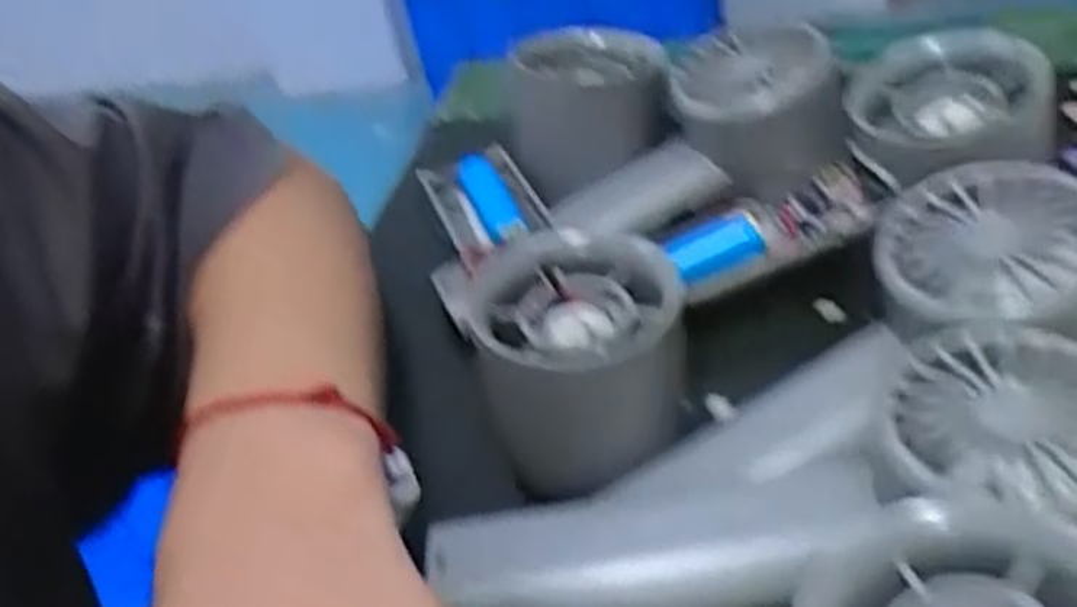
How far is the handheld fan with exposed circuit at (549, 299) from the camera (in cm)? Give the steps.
Endpoints: (493, 145), (632, 469)
Physical size: about 11.1 cm
Size in the image = sqrt((632 - 493)^2 + (469 - 145)^2) = 353 px
Focal length: about 1030 px
Distance from the camera = focal length * physical size / size in the image = 1030 * 11.1 / 353 = 32.4 cm
